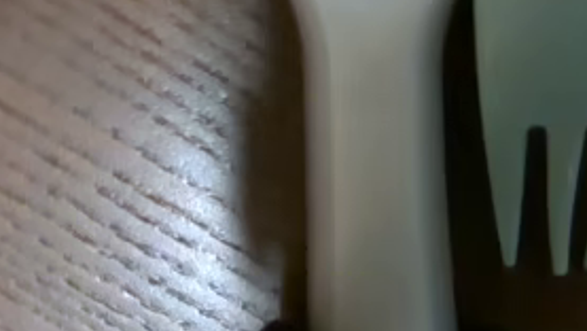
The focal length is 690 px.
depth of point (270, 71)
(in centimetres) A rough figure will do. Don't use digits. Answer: nine centimetres
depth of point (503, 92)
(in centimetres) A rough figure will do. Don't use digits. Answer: seven centimetres
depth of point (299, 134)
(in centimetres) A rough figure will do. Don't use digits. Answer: nine centimetres
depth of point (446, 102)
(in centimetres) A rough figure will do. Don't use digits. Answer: eight centimetres
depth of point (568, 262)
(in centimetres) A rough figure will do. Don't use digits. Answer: nine centimetres
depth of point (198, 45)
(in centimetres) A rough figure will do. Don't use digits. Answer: nine centimetres
